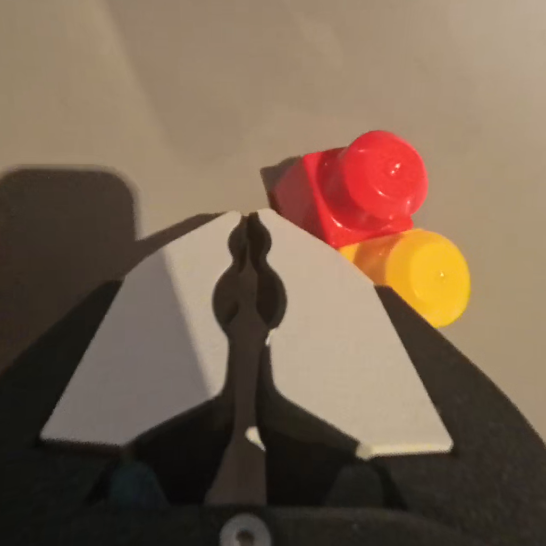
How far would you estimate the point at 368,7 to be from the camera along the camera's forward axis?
194 mm

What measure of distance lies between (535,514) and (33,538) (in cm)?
6.3

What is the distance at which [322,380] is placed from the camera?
0.076 metres

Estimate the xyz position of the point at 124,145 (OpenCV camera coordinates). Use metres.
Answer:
(-0.057, -0.049, 0.155)

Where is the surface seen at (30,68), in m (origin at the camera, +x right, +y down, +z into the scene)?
(-0.090, -0.076, 0.148)

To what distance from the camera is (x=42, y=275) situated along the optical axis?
0.142 metres

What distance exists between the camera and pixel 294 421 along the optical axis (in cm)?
7.0

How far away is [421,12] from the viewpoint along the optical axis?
203mm

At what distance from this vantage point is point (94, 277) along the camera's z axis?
147 mm

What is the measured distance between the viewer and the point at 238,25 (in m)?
0.174

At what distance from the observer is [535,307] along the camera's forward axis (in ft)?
0.655

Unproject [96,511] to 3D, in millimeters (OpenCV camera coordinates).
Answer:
(-22, 28, 53)

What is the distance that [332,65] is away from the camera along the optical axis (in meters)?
0.185
